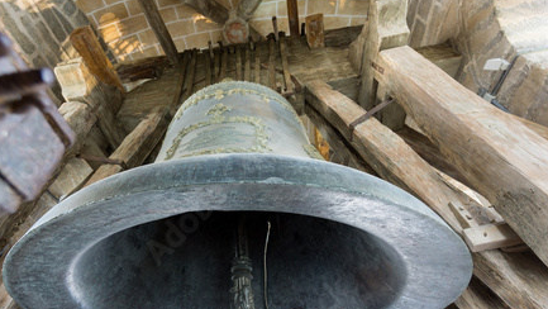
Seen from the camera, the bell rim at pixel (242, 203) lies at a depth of 1.41 m.
